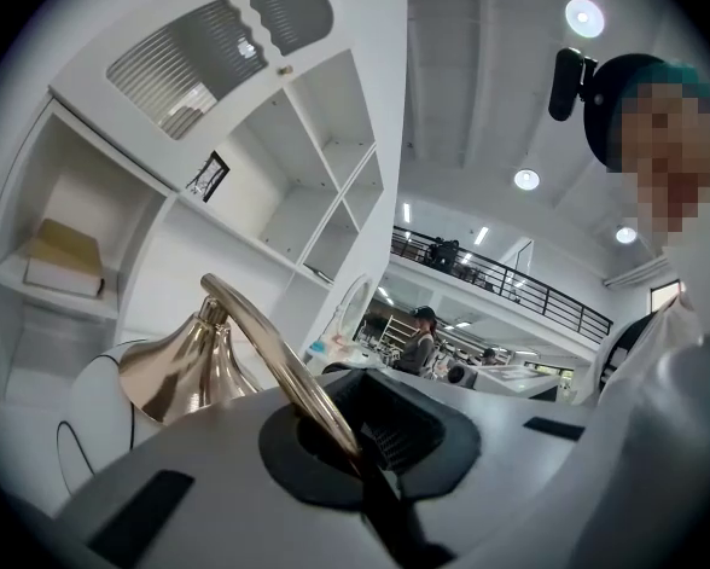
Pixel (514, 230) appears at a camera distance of 3.95 m.
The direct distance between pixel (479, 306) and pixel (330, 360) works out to 3.69 m.
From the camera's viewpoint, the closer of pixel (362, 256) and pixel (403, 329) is pixel (362, 256).
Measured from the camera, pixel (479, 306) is 3.58 m away.
